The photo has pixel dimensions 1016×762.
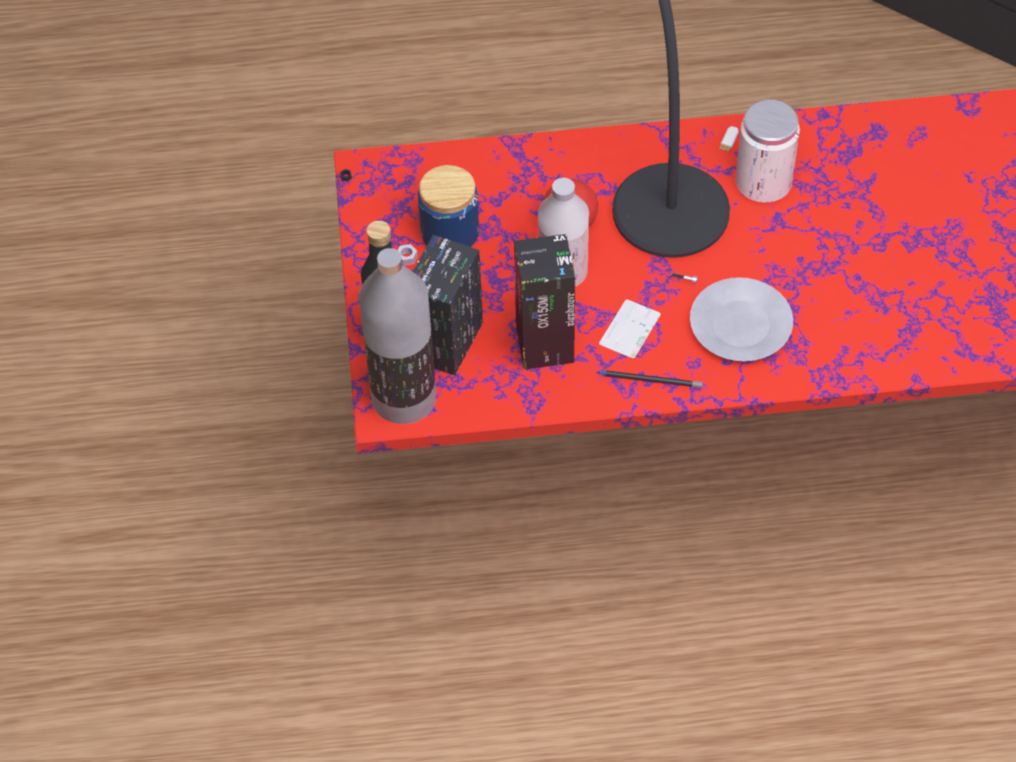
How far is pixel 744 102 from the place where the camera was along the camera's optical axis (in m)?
4.060

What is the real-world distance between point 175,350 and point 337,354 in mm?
282

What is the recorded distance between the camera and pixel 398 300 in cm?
271.5

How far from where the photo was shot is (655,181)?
3126 millimetres

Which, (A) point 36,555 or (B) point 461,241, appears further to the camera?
(A) point 36,555

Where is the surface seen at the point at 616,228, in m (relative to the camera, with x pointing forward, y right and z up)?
(3.096, 0.155, 0.218)

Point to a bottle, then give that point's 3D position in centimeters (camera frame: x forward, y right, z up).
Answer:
(398,340), at (276.0, -14.0, 5.1)

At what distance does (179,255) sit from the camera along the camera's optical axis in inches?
152.83

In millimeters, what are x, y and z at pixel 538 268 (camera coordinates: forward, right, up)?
(2816, 39, 146)

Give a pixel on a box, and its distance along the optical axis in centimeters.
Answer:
[544, 300], 284.2 centimeters

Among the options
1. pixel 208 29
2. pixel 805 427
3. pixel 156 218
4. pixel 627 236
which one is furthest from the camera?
pixel 208 29

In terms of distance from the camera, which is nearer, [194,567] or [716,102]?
[194,567]

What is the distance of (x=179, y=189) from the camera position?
396.8 cm

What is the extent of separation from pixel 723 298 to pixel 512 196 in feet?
1.155

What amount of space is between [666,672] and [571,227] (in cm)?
82.7

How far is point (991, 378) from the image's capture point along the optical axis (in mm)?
2944

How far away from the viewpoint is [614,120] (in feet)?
13.259

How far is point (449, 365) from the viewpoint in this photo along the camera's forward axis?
2.946 metres

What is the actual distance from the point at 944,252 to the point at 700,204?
1.152ft
